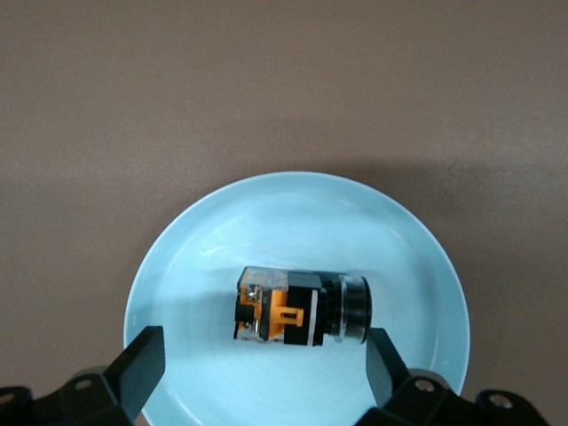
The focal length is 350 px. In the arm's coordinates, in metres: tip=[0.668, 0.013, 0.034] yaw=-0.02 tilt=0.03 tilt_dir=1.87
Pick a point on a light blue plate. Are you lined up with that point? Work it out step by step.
Light blue plate: at (287, 221)
Spot straight below the gripper: (265, 344)
Offset right in the image ~ 0.011 m
Offset up in the image ~ 0.058 m
Image right, in the arm's axes = (cos(yaw), sin(yaw)) = (cos(-0.02), sin(-0.02)) = (1.000, -0.020)
Image up, in the arm's axes = (-sin(yaw), cos(yaw)) = (0.020, 1.000)
Move = offset right * image right + offset up * image up = 0.011 * (1.000, -0.020) + 0.058 * (0.020, 1.000) = (0.012, 0.058) m
New position = tip + move = (0.668, 0.013) + (0.012, 0.058) = (0.680, 0.071) m
Distance to move = sqrt(0.012**2 + 0.058**2) = 0.059 m
Lined up (within 0.02 m)? 0.059 >= 0.02, so no
